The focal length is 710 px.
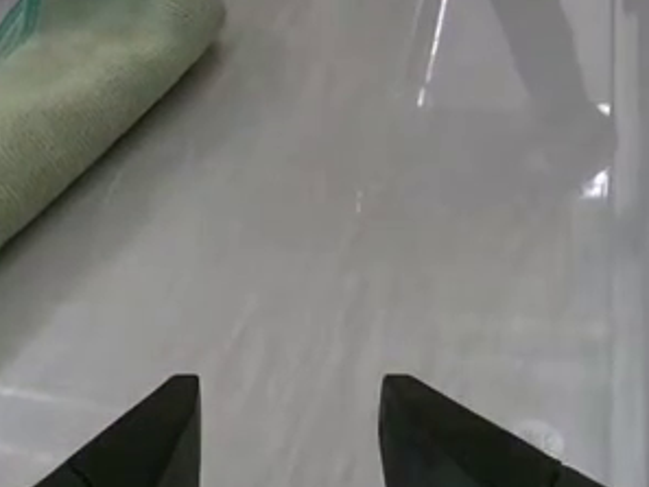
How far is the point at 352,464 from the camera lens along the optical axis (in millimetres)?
185

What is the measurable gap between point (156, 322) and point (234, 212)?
0.163ft

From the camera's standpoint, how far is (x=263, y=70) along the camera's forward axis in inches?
11.89

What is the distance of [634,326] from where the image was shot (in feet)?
0.642

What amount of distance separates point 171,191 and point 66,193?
1.88 inches

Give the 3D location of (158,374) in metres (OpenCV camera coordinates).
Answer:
(-0.052, 0.041, 0.214)

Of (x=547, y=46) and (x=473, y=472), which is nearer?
(x=473, y=472)

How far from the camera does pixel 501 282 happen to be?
212 millimetres

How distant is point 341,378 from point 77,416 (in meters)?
0.083

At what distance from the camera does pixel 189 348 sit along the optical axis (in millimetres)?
218

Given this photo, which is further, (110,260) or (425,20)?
(425,20)

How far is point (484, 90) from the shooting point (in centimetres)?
26.6

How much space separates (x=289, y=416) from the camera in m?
0.197

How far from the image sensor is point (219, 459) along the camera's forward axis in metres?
0.192

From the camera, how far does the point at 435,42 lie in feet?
0.951

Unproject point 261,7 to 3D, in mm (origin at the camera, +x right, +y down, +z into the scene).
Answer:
(-30, -109, 333)

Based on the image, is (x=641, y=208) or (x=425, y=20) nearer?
(x=641, y=208)

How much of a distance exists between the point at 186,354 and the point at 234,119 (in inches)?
4.30

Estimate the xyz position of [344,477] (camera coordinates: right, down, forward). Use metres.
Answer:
(0.005, 0.061, 0.183)

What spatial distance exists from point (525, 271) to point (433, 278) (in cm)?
2.6

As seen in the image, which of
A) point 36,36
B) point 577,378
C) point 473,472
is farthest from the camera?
point 36,36

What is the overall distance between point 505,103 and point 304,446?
0.142 m

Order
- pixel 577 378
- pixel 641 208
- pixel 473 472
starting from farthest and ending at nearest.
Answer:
pixel 641 208, pixel 577 378, pixel 473 472
